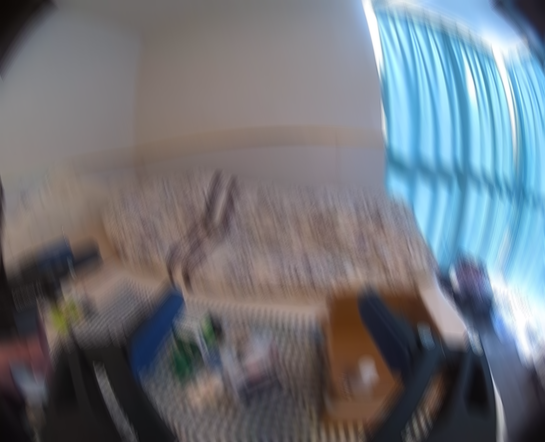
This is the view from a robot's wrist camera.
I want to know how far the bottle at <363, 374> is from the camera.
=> Roughly 276mm
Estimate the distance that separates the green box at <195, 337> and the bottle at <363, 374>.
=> Roughly 355mm
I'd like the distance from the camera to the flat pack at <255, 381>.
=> Roughly 352mm
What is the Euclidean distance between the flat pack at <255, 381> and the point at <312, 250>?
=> Roughly 552mm
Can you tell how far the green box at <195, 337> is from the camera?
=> Roughly 404mm
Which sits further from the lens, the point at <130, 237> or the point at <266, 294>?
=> The point at <130, 237>
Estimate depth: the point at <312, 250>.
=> Roughly 816mm
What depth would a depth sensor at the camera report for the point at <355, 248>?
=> Roughly 739mm
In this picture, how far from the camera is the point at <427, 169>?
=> Roughly 1170mm
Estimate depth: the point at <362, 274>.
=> Roughly 632mm
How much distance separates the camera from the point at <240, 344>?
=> Roughly 477mm
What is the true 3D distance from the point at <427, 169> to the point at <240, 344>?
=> Roughly 1570mm
